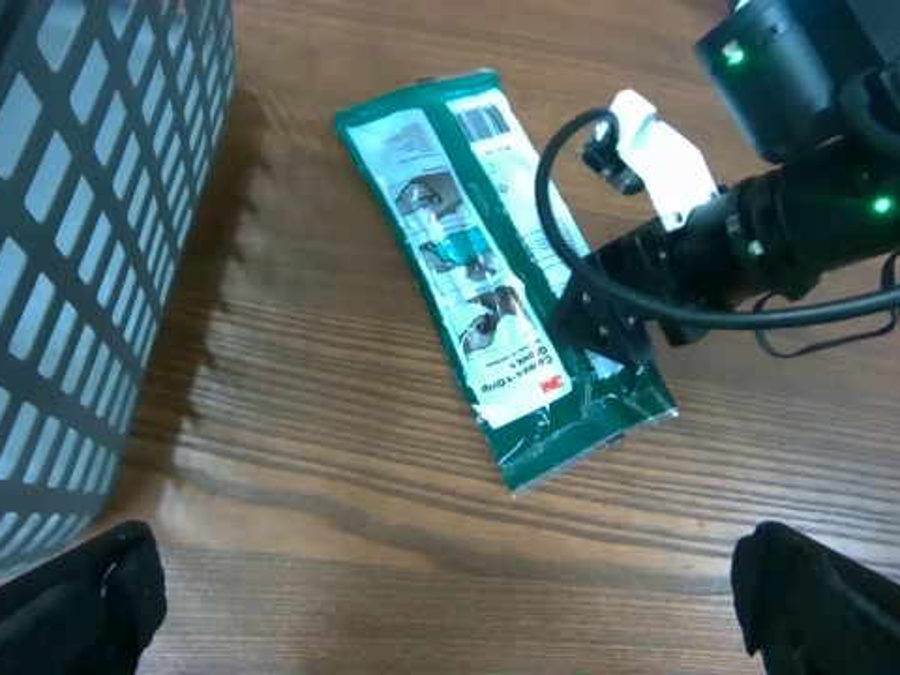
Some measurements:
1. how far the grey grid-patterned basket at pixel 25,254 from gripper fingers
17.7 cm
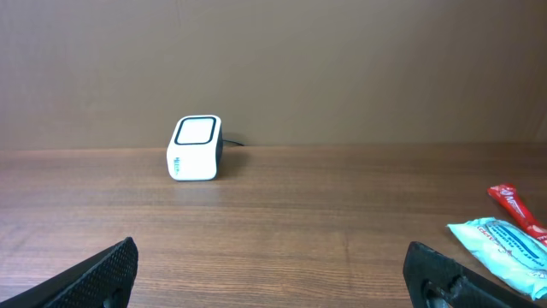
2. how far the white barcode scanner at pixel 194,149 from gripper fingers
42.2 cm
